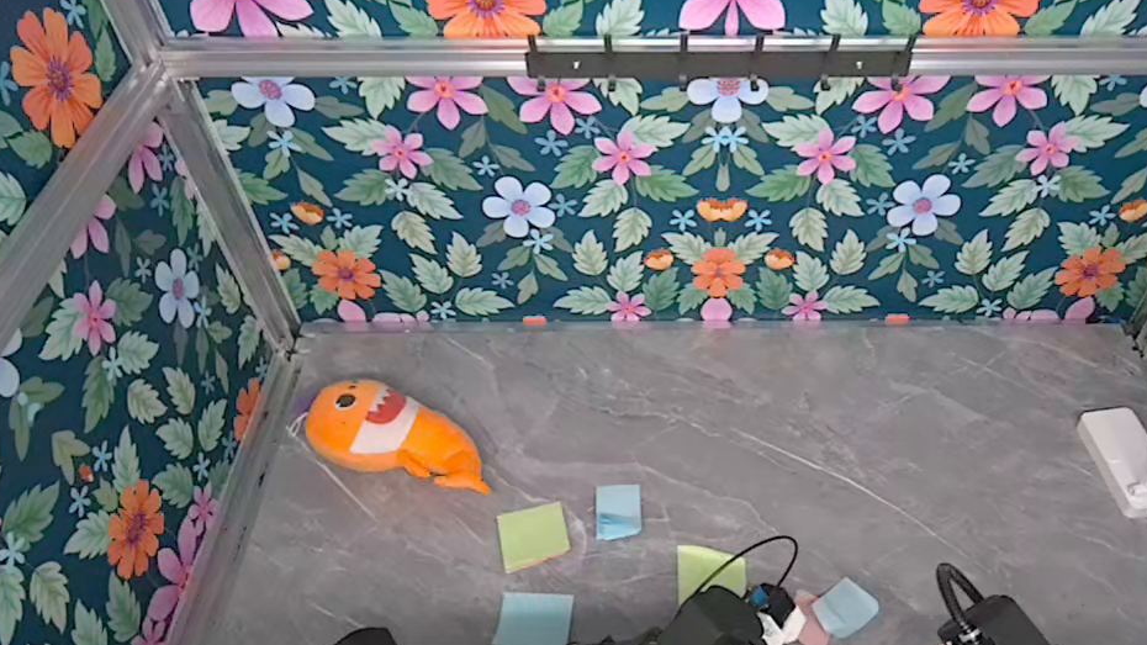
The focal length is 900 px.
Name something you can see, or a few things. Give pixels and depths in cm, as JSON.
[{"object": "white phone stand", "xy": [1145, 465], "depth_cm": 100.9}, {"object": "orange clownfish plush toy", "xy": [360, 423], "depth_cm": 100.9}]
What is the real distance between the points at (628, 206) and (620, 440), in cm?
29.1
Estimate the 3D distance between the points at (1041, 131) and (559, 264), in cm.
60.9
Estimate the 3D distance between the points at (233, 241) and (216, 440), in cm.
24.7
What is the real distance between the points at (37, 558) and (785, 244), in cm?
87.1
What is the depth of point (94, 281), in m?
0.884
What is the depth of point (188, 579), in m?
1.041
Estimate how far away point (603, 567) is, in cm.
99.6
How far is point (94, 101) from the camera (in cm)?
88.3
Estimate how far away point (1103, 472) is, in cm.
106.7
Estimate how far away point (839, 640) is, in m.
0.937
